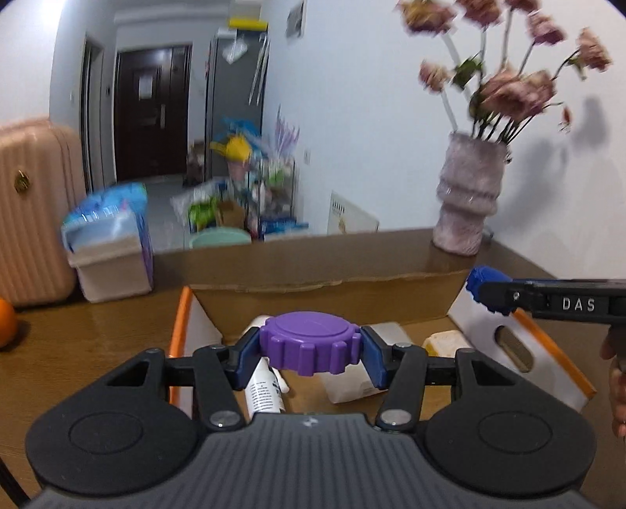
[request] If you measured straight from the point at (331, 92) to the point at (191, 158) with a ruler, what would you get in cm? Number only.
[reply] 299.1
[request] Checking: how far is the white tube at pixel (262, 392) from my camera right now in cm? Number only.
[reply] 21.0
[request] Which one is deeper in the image, the open cardboard box at pixel (333, 292) or the white packet at pixel (352, 386)?
[reply] open cardboard box
[request] How far into the scene is the purple toothed cap at pixel (311, 341), counting from the camera in cm? Number only.
[reply] 12.1
[request] quick q: the bin at pixel (110, 262) under 20 centimetres from the cam?
[reply] no
[request] Estimate the camera's range to the point at (152, 40). (in cm) Number only.
[reply] 286.9
